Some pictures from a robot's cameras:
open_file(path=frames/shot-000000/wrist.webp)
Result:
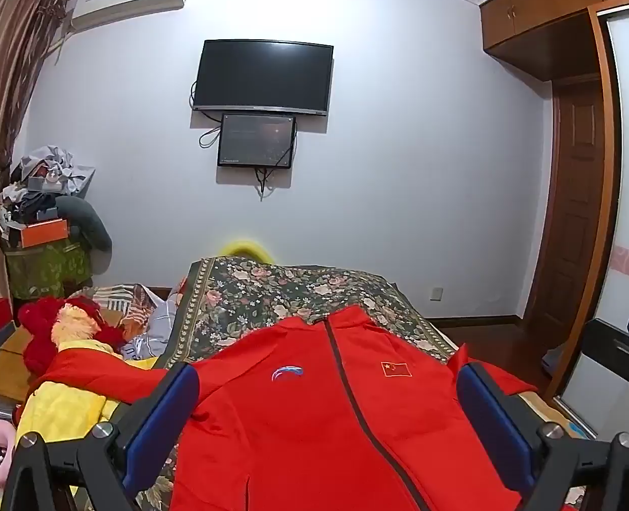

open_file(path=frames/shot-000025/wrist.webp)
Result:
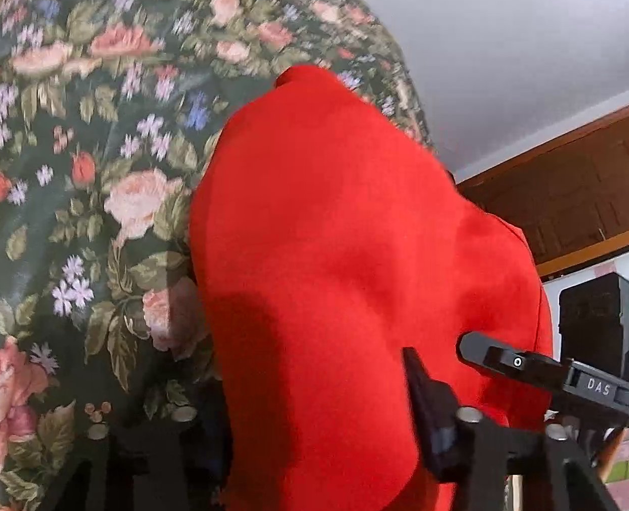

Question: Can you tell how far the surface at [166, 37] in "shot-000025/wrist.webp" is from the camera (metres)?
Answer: 0.205m.

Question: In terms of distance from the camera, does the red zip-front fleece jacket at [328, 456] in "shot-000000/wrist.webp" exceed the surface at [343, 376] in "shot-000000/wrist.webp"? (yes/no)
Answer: No.

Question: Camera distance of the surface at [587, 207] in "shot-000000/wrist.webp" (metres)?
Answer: 1.450m.

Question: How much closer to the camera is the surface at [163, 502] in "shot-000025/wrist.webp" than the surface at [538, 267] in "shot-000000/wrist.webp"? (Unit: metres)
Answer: 1.908m.

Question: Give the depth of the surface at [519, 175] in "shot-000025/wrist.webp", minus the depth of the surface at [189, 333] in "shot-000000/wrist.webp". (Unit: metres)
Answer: 0.964m.

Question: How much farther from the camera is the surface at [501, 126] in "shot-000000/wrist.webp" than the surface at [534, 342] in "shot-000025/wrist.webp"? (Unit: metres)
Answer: 1.643m.

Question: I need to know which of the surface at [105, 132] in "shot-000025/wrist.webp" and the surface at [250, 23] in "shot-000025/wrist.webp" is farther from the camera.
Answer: The surface at [250, 23] in "shot-000025/wrist.webp".

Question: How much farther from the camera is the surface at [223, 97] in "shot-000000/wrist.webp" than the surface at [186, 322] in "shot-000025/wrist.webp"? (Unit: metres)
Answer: 1.352m.

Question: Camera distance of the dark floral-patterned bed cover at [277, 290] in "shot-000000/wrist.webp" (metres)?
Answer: 0.948m.

